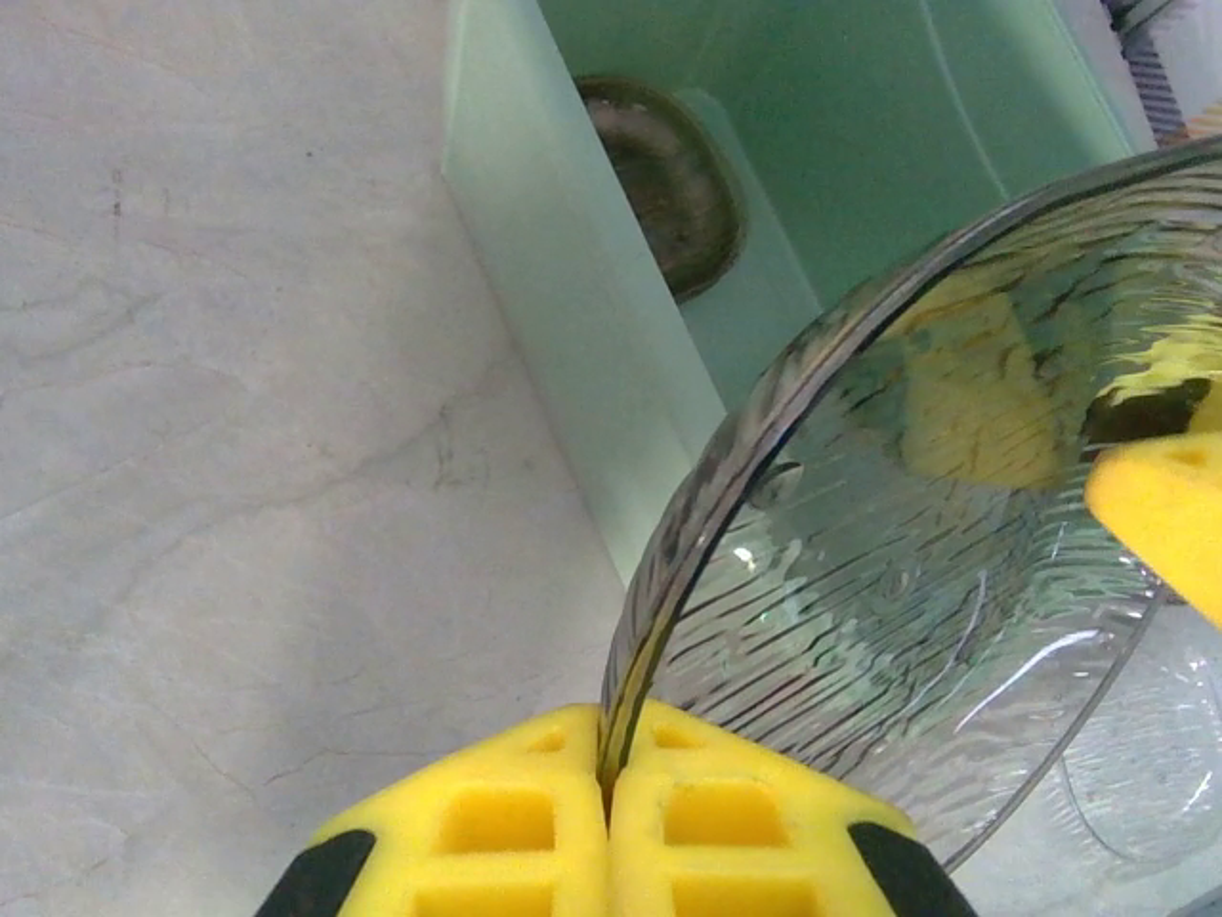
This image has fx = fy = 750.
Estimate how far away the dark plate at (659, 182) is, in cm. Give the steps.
True span: about 12.7 cm
Edge pixels: (631, 79), (721, 275)
Span in the image = sqrt((721 - 631)^2 + (275 - 79)^2) = 216 px
Depth = focal length * true span / span in the image = 750 * 12.7 / 216 = 44.1 cm
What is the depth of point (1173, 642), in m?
0.510
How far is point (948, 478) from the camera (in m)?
0.138
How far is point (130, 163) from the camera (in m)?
0.375
